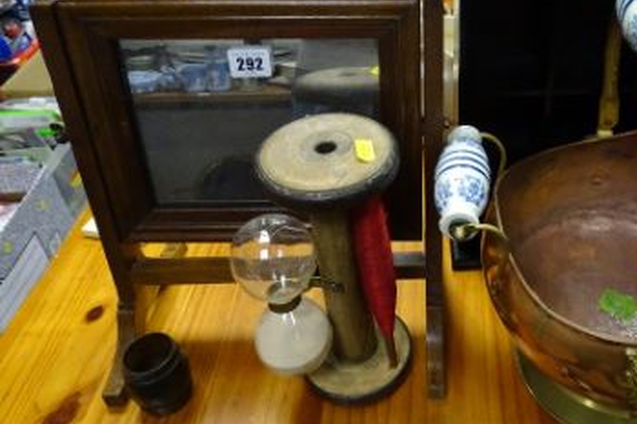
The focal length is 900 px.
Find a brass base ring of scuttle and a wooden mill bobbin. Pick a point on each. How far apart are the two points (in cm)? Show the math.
Brass base ring of scuttle: at (599, 413), depth: about 78.6 cm
Wooden mill bobbin: at (326, 197), depth: about 66.8 cm
Difference across the image: about 29.8 cm
Depth difference = 78.6 - 66.8 = 11.8 cm
Total distance = sqrt(difference across the image^2 + depth difference^2) = sqrt(29.8^2 + 11.8^2) = 32.1 cm
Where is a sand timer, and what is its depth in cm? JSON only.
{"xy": [283, 292], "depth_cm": 73.7}
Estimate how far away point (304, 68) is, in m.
0.77
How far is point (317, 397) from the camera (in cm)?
82.5
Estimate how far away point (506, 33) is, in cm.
86.8
